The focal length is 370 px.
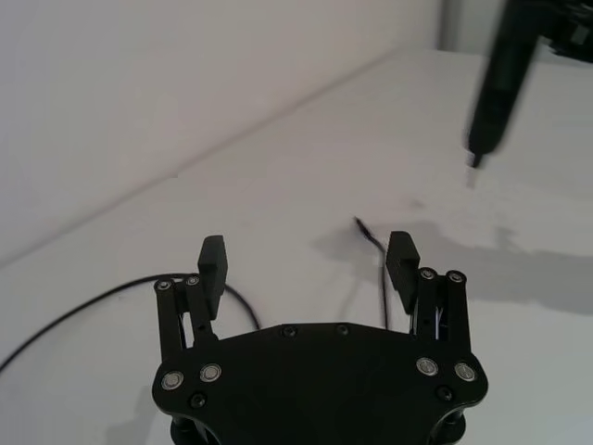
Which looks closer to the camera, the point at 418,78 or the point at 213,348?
the point at 213,348

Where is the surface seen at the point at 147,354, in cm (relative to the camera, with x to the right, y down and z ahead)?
(-13.2, 11.7, 32.5)

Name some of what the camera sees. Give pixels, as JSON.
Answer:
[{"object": "cord", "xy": [366, 232]}]

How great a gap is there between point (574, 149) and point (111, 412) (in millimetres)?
725

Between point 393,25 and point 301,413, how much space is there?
942mm

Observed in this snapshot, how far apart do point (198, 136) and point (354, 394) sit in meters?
0.509

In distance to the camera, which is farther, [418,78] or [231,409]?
[418,78]

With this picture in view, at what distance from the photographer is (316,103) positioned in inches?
30.51

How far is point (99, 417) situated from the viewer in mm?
281

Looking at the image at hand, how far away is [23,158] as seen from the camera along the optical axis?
1.234 feet

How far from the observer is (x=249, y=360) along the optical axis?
103mm

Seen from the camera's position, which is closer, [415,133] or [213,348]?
[213,348]

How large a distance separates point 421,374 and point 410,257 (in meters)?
0.064

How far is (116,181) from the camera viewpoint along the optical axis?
18.52 inches

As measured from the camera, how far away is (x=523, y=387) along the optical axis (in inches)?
10.48

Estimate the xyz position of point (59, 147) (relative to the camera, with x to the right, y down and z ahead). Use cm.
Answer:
(-26.0, -8.4, 39.8)

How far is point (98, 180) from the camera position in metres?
0.452

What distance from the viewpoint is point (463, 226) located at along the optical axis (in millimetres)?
421
